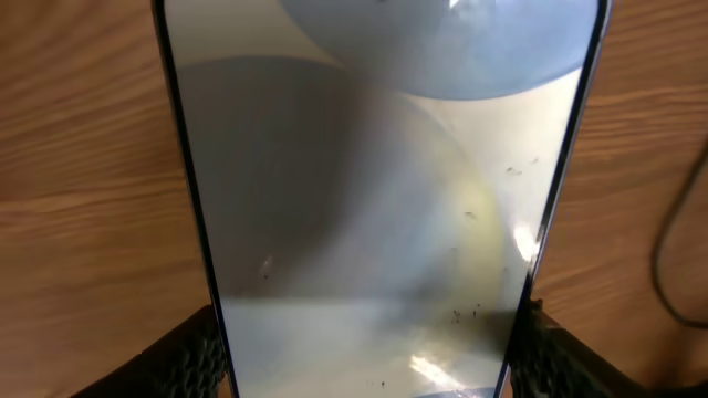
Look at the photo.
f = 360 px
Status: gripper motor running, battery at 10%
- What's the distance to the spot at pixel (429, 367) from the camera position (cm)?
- 9.6 centimetres
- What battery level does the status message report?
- 10%
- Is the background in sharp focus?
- No, it's blurry.
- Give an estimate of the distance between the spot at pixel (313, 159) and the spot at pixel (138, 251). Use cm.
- 27.1 centimetres
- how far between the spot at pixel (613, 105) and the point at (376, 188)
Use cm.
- 32.4 centimetres
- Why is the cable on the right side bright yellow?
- It isn't yellow; it's dark, nearly black.
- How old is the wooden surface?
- I can't tell its age from a photo.
